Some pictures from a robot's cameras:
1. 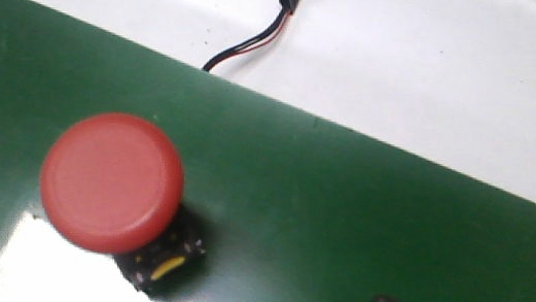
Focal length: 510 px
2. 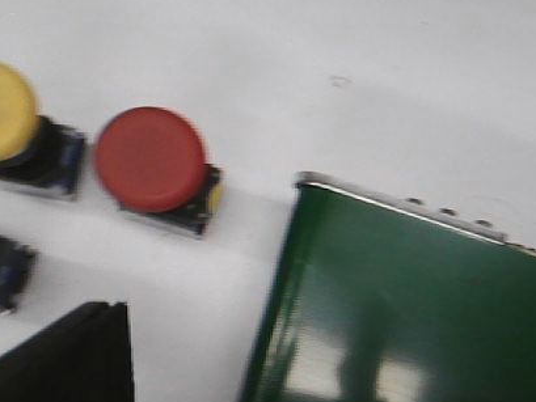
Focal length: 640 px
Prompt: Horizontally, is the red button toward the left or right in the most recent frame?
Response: Left.

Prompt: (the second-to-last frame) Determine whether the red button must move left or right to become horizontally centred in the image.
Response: Right.

